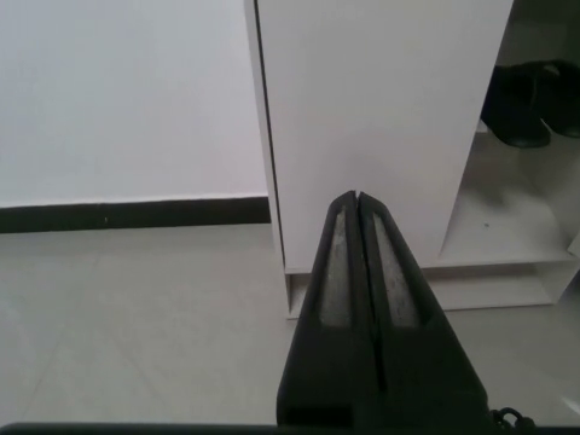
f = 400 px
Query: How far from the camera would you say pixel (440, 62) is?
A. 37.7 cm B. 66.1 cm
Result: A. 37.7 cm
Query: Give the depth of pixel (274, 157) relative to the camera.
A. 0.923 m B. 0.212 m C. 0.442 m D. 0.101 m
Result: C. 0.442 m
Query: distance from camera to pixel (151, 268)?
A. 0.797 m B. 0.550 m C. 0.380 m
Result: A. 0.797 m
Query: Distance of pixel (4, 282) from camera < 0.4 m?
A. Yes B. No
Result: B. No
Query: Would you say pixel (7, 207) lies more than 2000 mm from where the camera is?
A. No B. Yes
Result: A. No
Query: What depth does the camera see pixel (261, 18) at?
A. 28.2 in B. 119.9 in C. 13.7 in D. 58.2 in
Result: C. 13.7 in
